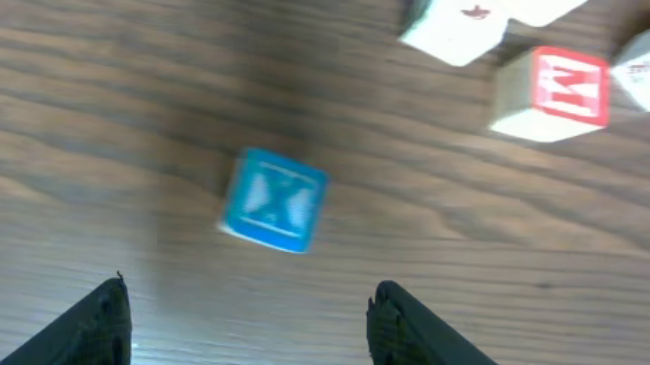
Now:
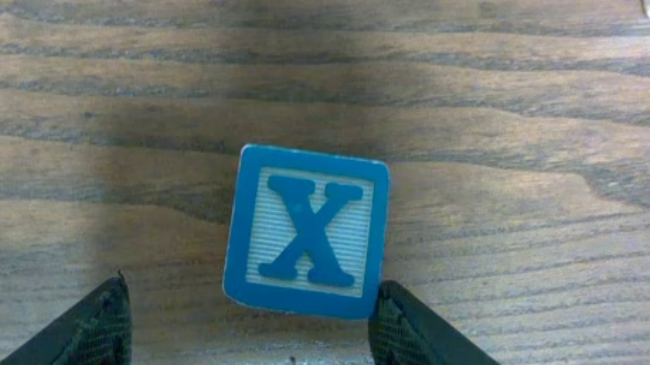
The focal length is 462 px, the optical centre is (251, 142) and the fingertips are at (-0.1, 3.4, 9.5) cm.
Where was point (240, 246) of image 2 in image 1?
[238, 199]
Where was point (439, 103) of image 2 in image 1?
[366, 153]
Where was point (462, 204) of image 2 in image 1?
[368, 216]
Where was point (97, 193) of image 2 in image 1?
[149, 163]
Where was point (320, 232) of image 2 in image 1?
[284, 201]
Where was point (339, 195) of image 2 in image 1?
[299, 184]
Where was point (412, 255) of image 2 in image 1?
[334, 240]
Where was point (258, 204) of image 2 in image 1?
[254, 178]
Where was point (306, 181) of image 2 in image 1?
[283, 173]
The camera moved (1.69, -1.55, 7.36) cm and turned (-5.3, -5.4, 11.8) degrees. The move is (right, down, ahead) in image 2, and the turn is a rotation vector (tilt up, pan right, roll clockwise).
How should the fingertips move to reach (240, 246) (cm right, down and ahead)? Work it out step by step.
Match in image 1: (238, 199)
Lens distortion: small
With the camera's turn undone = (238, 199) rotated by (5.3, 5.4, -11.8) degrees = (289, 153)
Disparity in y = 153 − 246 = -93 px
Pixels from centre = 153 − 142 = 11 px
Depth = (focal length × move down − pixels from centre × move ahead) ÷ disparity = (462 × (-1.55) − 11 × 7.36) ÷ (-93) = (-716.1 − 80.96) ÷ (-93) = -797.06 ÷ (-93) = 8.6 cm
Right of the camera = (x − centre x) × depth ÷ focal length = (240 − 251) × 8.6 ÷ 462 = -0.2 cm
Down from the camera = (y − centre y) × depth ÷ focal length = (246 − 142) × 8.6 ÷ 462 = 1.9 cm
From the fingertips = (right, down, depth) − fingertips = (-0.2, 1.9, 8.6) − (-0.1, 3.4, 9.5) = (-0.1, -1.5, -0.9) cm
Is that point where the fingertips would close? maybe
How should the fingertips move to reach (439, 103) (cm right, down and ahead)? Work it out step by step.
Match in image 1: (366, 153)
Lens distortion: small
With the camera's turn undone = (366, 153) rotated by (5.3, 5.4, -11.8) degrees = (409, 81)
Disparity in x = 409 − 439 = -30 px
Pixels from centre = 409 − 251 = 158 px
Depth = (focal length × move right − pixels from centre × move ahead) ÷ disparity = (462 × 1.69 − 158 × 7.36) ÷ (-30) = (780.78 − 1162.88) ÷ (-30) = -382.1 ÷ (-30) = 12.7 cm
Right of the camera = (x − centre x) × depth ÷ focal length = (439 − 251) × 12.7 ÷ 462 = 5.2 cm
Down from the camera = (y − centre y) × depth ÷ focal length = (103 − 142) × 12.7 ÷ 462 = -1.1 cm
From the fingertips = (right, down, depth) − fingertips = (5.2, -1.1, 12.7) − (-0.1, 3.4, 9.5) = (5.3, -4.5, 3.2) cm
Is that point where the fingertips would close? no
